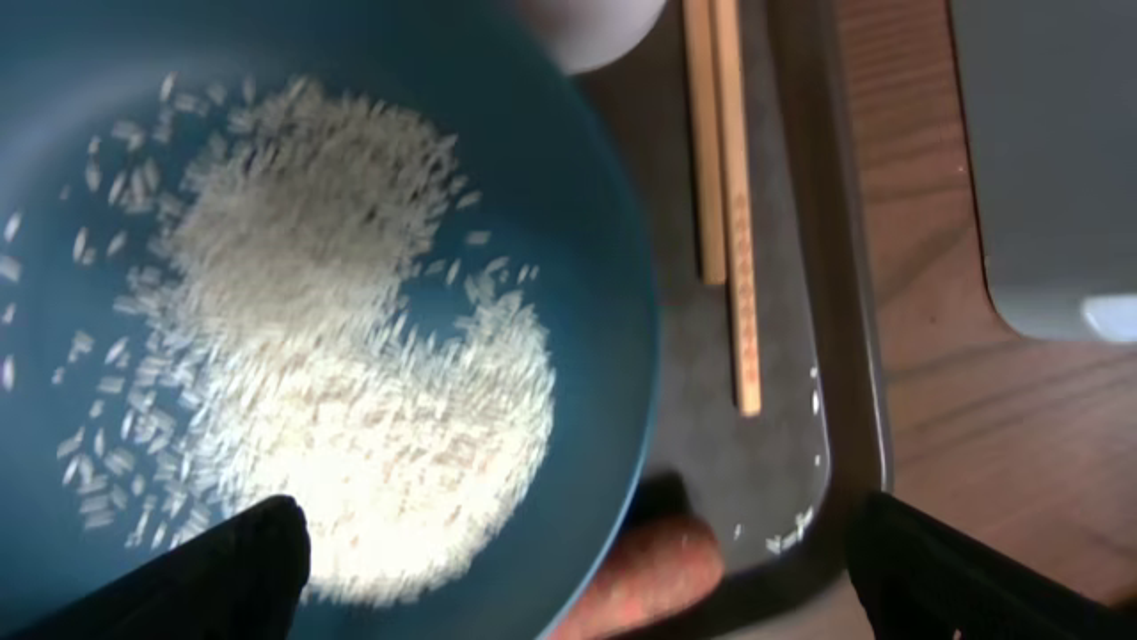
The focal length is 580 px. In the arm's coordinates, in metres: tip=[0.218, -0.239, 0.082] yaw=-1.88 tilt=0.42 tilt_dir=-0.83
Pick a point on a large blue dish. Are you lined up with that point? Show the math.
Large blue dish: pixel (587, 212)
Spot straight below the gripper: (514, 416)
Error right in the image ~ 0.016 m
Error up in the image ~ 0.055 m
Image right, in the arm's axes = (cos(yaw), sin(yaw)) = (cos(-1.88), sin(-1.88)) = (-0.304, -0.953)
Image up, in the arm's axes = (-sin(yaw), cos(yaw)) = (0.953, -0.304)
Move = error right * image right + error up * image up = 0.016 * (-0.304, -0.953) + 0.055 * (0.953, -0.304) = (0.048, -0.032) m
Goal = tip + move = (0.218, -0.239) + (0.048, -0.032) = (0.266, -0.271) m
Distance to move = sqrt(0.048**2 + (-0.032)**2) = 0.058 m
Lined up (within 0.02 m)? 0.058 >= 0.02, so no
